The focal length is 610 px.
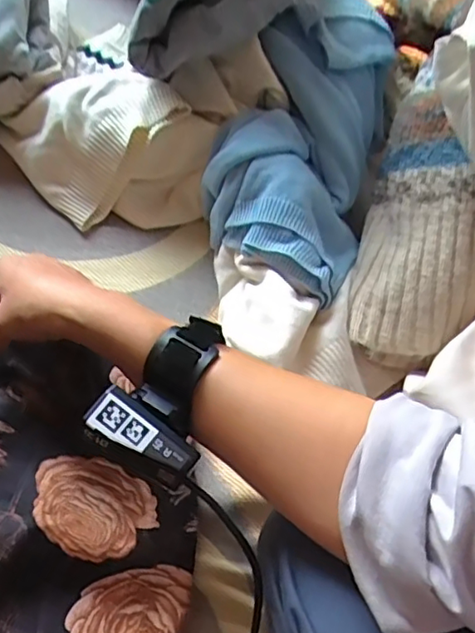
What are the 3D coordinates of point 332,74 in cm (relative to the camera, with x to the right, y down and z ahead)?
(7.4, -18.9, 52.2)

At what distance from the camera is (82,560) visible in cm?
39.2

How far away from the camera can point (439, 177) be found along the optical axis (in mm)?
457

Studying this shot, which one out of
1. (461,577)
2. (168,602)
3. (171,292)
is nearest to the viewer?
(461,577)

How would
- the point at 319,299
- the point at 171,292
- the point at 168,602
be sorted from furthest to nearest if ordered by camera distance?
the point at 171,292, the point at 319,299, the point at 168,602

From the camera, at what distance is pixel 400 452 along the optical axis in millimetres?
307

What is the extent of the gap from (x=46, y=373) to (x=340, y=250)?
0.842 feet

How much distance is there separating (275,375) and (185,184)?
0.264m

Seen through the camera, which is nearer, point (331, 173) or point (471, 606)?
point (471, 606)

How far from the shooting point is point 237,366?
0.360 m

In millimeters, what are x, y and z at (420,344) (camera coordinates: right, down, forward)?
(138, 23, 470)

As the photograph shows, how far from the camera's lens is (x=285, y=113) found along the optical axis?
20.30 inches

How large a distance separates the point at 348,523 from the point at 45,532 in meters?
0.212

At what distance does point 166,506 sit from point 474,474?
0.747 feet

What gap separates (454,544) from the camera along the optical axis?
267 mm

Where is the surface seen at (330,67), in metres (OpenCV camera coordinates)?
(0.073, -0.194, 0.523)

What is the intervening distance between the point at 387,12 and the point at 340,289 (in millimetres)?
240

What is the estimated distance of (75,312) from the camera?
379 mm

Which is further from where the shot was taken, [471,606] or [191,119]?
[191,119]

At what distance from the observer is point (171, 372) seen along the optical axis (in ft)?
1.188

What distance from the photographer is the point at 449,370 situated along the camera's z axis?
429mm

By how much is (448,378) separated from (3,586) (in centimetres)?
33.4
